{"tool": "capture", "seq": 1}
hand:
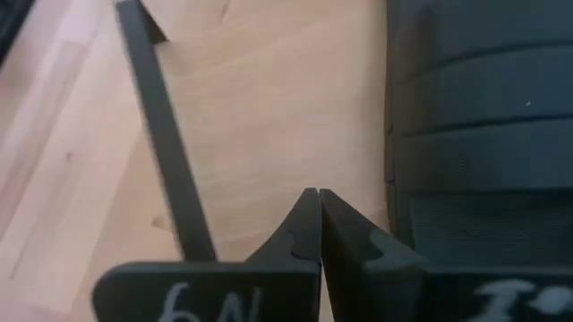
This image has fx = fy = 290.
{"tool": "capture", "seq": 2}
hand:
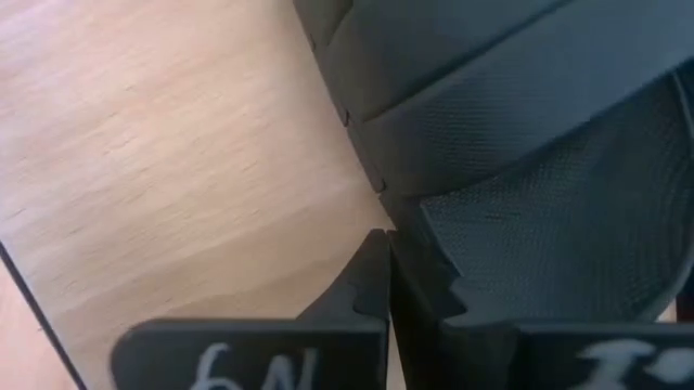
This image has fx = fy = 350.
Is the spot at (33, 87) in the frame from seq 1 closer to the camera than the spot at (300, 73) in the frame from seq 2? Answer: no
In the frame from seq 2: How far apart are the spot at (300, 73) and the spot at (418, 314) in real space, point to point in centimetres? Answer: 9.0 cm
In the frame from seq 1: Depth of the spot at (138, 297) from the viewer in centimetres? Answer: 3.4 cm
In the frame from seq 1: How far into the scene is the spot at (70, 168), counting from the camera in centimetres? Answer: 29.9 cm
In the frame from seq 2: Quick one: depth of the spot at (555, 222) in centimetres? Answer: 12.5 cm
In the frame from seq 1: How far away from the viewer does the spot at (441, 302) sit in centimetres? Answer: 3.5 cm
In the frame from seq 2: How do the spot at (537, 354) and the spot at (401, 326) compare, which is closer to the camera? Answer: the spot at (537, 354)
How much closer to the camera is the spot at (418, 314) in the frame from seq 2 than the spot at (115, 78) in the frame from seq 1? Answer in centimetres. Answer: 25.6 cm
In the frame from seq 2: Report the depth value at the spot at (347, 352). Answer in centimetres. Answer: 3.4 cm
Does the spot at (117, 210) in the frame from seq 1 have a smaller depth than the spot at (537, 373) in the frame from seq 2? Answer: no
